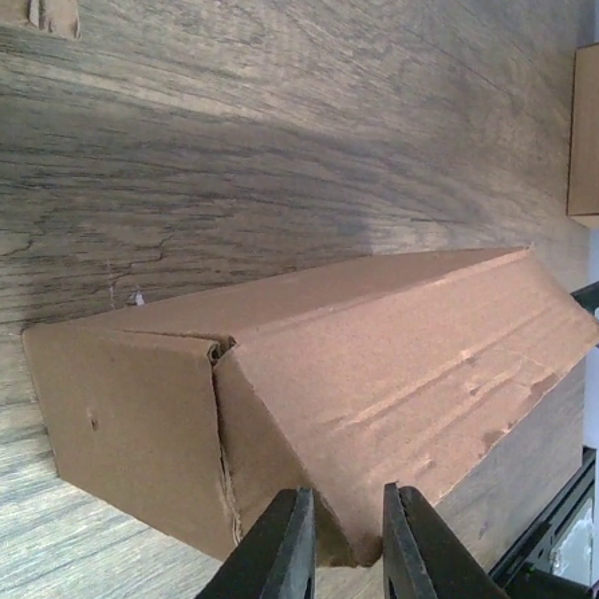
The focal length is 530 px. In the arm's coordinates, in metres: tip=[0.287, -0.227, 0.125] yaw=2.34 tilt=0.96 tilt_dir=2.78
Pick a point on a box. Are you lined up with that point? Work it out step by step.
Box: pixel (347, 378)
Where the gripper would land if it went straight down: (332, 512)
Gap right in the image ≈ 0.022 m
Gap up in the image ≈ 0.021 m
Image right, in the arm's axes = (cos(yaw), sin(yaw)) = (cos(2.34), sin(2.34)) = (-0.696, 0.718)
Image up, in the arm's axes = (-sin(yaw), cos(yaw)) = (-0.718, -0.696)
Move = gap right * image right + gap up * image up = 0.022 * (-0.696, 0.718) + 0.021 * (-0.718, -0.696) = (-0.030, 0.001) m
Goal = tip + move = (0.287, -0.227) + (-0.030, 0.001) = (0.257, -0.226) m
Distance to move = sqrt((-0.030)^2 + 0.001^2) = 0.030 m
Lined up (within 0.02 m)? 0.030 >= 0.02, so no
